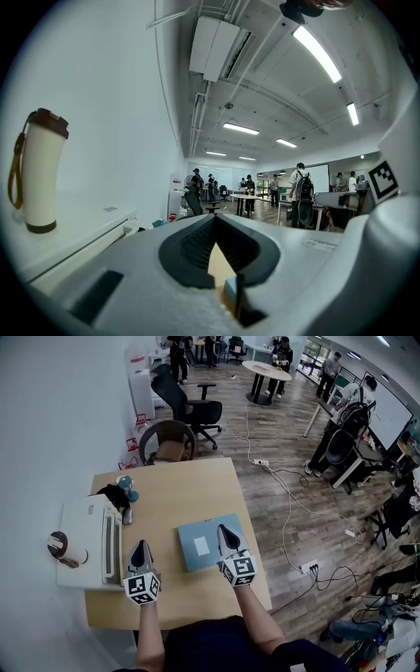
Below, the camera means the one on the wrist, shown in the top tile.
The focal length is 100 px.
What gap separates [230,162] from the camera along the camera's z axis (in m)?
5.310

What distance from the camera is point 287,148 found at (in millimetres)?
4989

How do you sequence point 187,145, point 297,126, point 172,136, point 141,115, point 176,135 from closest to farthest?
point 141,115 → point 172,136 → point 176,135 → point 297,126 → point 187,145

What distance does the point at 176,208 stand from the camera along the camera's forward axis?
2.269m

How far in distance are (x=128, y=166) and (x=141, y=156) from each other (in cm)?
22.8

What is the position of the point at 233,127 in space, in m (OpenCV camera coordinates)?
(0.655, -1.199, 2.876)

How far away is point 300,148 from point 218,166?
459.0cm

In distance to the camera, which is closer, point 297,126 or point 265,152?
point 297,126

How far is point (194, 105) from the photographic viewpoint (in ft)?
6.624

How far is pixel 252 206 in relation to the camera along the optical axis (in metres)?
3.732

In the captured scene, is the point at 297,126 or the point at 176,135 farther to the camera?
the point at 297,126

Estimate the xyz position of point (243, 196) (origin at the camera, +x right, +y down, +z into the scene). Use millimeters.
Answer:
(1027, 982, 3097)

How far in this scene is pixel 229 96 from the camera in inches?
100.05

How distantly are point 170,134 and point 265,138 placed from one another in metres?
4.813

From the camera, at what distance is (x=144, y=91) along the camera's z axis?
1.976ft

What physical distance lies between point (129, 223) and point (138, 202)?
0.735 meters

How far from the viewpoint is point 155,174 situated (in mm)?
1289

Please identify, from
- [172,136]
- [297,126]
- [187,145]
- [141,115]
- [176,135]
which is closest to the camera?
[141,115]

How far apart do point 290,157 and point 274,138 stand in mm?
1446

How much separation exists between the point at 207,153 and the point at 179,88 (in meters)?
3.623

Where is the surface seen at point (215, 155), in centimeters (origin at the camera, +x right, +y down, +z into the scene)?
(19.8, -58.3, 525.3)

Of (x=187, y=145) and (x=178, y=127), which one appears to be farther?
(x=187, y=145)

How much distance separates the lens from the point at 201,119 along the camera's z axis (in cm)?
251.8
